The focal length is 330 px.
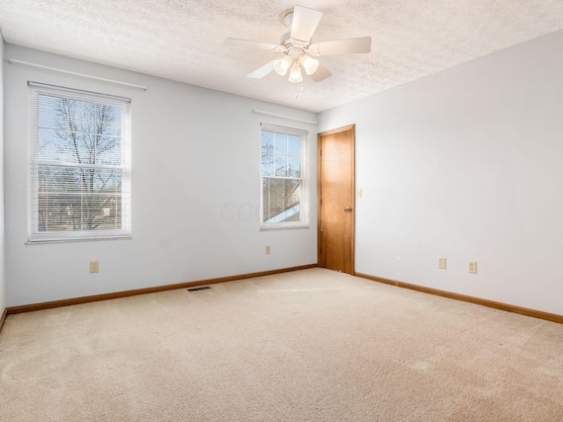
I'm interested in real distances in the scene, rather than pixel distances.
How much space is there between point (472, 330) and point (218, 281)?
280 centimetres

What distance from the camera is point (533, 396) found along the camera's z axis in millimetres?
1672

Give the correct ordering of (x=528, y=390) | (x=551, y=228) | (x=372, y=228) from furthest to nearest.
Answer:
1. (x=372, y=228)
2. (x=551, y=228)
3. (x=528, y=390)

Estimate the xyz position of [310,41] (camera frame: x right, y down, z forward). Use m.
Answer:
(0.22, -1.30, 2.48)

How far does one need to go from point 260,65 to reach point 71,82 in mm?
1878

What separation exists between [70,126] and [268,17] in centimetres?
222

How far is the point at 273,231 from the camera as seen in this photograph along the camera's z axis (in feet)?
15.4

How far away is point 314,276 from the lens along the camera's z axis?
14.8ft

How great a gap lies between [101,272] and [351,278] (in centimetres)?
302

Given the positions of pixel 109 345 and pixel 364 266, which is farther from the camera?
pixel 364 266

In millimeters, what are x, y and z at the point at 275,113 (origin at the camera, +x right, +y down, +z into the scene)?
(-86, -1414, 4703)

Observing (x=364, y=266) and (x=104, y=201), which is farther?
(x=364, y=266)

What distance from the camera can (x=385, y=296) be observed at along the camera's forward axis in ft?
11.6

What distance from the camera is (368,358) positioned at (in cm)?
209

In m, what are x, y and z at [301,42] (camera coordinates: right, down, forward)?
(0.15, -1.27, 2.46)

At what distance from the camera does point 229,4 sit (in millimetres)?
2354

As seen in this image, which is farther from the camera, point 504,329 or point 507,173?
point 507,173

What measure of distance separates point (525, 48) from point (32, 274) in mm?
4945

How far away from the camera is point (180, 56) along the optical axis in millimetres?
3199

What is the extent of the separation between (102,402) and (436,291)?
3274 mm

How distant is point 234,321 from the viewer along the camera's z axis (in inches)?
109

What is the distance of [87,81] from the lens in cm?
330

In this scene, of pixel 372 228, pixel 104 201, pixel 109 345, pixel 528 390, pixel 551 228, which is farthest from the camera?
pixel 372 228
